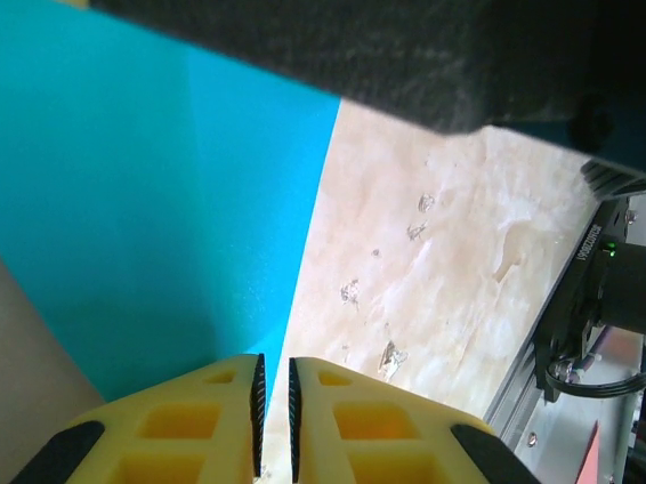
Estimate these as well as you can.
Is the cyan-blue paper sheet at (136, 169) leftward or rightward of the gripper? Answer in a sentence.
The lateral correction needed for the cyan-blue paper sheet at (136, 169) is to the left.

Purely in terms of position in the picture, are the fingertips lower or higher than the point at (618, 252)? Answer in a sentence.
The fingertips are lower in the picture.

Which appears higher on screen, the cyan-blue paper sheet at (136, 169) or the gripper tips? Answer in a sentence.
The cyan-blue paper sheet at (136, 169) is higher in the picture.

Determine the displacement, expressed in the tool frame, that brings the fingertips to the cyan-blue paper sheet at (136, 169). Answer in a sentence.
Move 1.0 inches to the left, 1.7 inches up and 0.3 inches forward.

